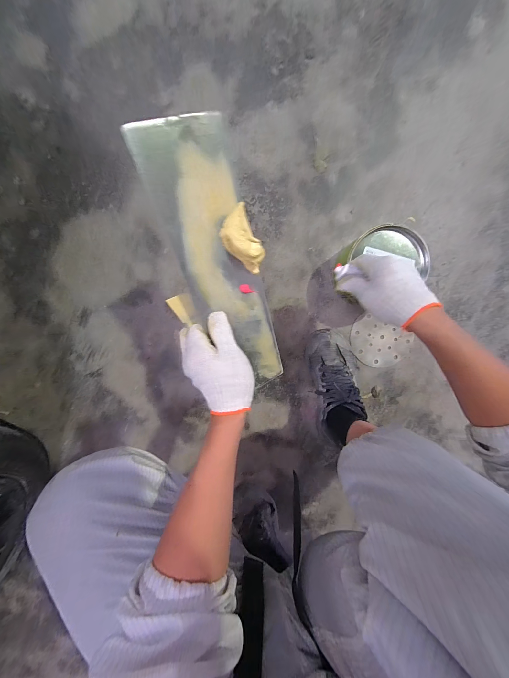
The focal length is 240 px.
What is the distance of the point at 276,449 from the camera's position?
61.7 cm

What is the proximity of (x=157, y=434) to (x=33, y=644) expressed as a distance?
2.705 ft

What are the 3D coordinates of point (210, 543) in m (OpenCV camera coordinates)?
(-0.048, 0.221, 0.256)

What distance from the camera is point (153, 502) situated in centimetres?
34.9

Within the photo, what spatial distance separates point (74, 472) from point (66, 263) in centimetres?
47.2

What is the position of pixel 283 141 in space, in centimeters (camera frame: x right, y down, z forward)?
(6.3, -42.3, 50.7)

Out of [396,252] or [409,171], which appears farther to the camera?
[409,171]

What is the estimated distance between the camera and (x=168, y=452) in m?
0.614

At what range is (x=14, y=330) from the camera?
59.1 cm

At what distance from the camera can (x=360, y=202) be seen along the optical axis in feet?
1.715

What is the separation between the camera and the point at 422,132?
0.502m

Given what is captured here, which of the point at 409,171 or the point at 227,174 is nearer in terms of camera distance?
the point at 227,174

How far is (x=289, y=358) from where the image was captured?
0.583 m

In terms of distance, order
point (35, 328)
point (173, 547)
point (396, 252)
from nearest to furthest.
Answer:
point (173, 547) < point (396, 252) < point (35, 328)

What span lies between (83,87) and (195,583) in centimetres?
86.6

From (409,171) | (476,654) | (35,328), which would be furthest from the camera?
(35,328)

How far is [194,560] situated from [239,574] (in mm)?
169

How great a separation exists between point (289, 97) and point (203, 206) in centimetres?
45.2

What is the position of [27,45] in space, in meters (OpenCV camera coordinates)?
(-0.463, -0.598, 0.483)

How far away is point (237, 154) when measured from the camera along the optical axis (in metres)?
0.519

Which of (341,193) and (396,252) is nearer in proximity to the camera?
(396,252)

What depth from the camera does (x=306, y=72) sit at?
48.9cm

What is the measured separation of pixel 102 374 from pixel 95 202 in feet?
1.313
